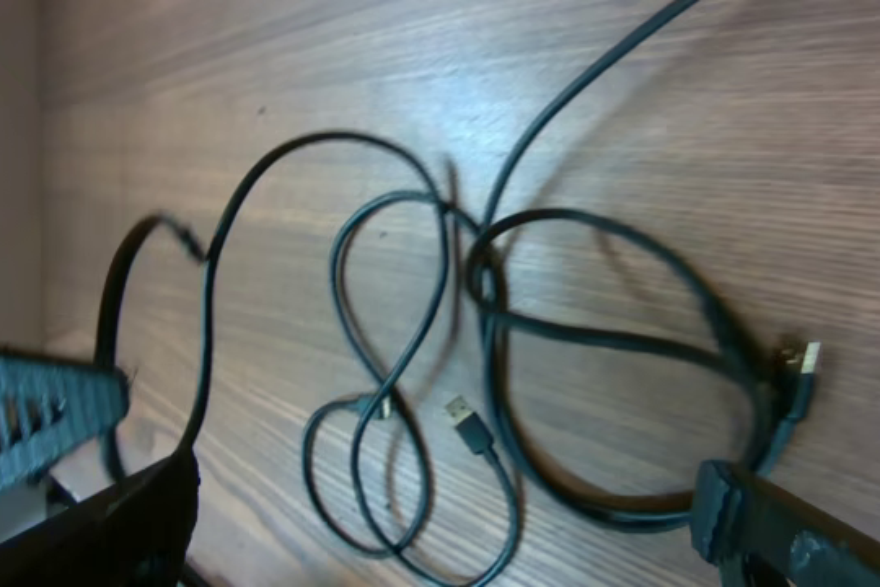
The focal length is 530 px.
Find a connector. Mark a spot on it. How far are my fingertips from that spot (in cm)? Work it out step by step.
Where the fingertips would meet: pixel (451, 486), depth ~ 9.5 cm
Connector: pixel (470, 426), depth ~ 30.1 cm
Ahead = object depth - fingertip depth = 30.1 - 9.5 = 20.6 cm
Right of the fingertips ~ 1.0 cm
Down from the fingertips ~ 4.1 cm
Straight-line distance = sqrt(ahead**2 + right**2 + down**2) = sqrt(20.6**2 + 1.0**2 + 4.1**2) = 21.0 cm
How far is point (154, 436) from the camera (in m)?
0.554
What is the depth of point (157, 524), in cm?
8.2
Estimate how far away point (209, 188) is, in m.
0.457
